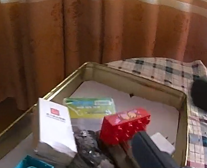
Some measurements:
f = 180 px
Operator: How far from the camera would you say the spot at (174, 129) is? Reply in plain English.
Robot: The range from the camera to the spot at (174, 129) is 26.9 centimeters.
Operator: Tell me the distance from the camera to the spot at (104, 48). Reply in plain English.
Robot: The camera's distance to the spot at (104, 48) comes out to 76.3 centimeters.
Operator: Is the spot at (136, 122) or the spot at (177, 13) the nearer one? Reply in plain English.
Robot: Looking at the spot at (136, 122) and the spot at (177, 13), the camera sits closer to the spot at (136, 122).
Operator: For the spot at (45, 9) and the spot at (60, 128), which is farther from the camera? Reply in plain English.
Robot: In terms of distance to the camera, between the spot at (45, 9) and the spot at (60, 128) the larger belongs to the spot at (45, 9).
Operator: Say the depth of the spot at (166, 70). Reply in plain English.
Robot: The depth of the spot at (166, 70) is 44.8 centimeters.
Operator: The spot at (166, 70) from the spot at (177, 13), distance? Reply in plain English.
Robot: Going straight from the spot at (166, 70) to the spot at (177, 13) covers 33.9 centimeters.
